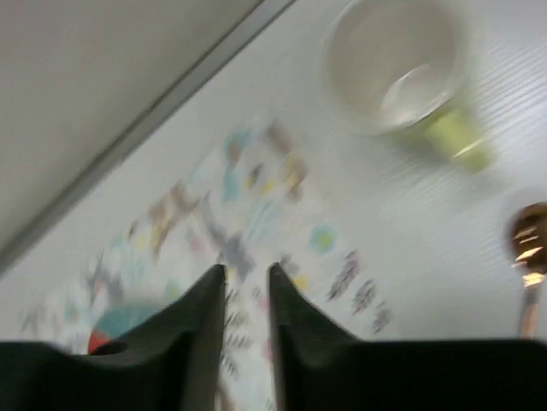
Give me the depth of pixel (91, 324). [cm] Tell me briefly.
Roughly 53.1 centimeters from the viewpoint.
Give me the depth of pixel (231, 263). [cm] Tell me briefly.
Roughly 41.1 centimeters from the viewpoint.
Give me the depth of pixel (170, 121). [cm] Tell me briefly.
Roughly 45.5 centimeters from the viewpoint.
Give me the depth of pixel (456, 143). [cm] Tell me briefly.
Roughly 22.9 centimeters from the viewpoint.
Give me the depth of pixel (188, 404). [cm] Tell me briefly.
Roughly 8.8 centimeters from the viewpoint.
